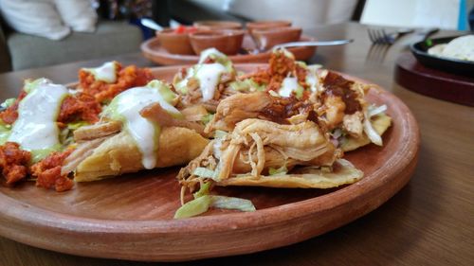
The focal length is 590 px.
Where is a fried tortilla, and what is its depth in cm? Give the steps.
Pixel: (272, 158)
Endpoints: (181, 169), (361, 171)
Size in pixels = sqrt((361 - 181)**2 + (171 - 169)**2) = 180 px
True size ~ 12.1 cm
Distance from the camera = focal length * true size / size in pixels = 590 * 12.1 / 180 = 39.7 cm
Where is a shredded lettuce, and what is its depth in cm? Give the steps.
Pixel: (212, 203)
Endpoints: (176, 210), (251, 202)
Size in pixels = sqrt((251 - 176)**2 + (210 - 202)**2) = 75 px
True size ~ 4.7 cm
Distance from the camera = focal length * true size / size in pixels = 590 * 4.7 / 75 = 37.0 cm
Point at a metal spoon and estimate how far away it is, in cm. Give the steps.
Pixel: (313, 44)
Endpoints: (272, 47), (353, 41)
Size in pixels = sqrt((353 - 272)**2 + (47 - 41)**2) = 81 px
True size ~ 10.2 cm
Distance from the camera = focal length * true size / size in pixels = 590 * 10.2 / 81 = 74.3 cm
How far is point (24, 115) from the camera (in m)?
0.471
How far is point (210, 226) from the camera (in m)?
0.333
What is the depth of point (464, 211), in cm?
40.0
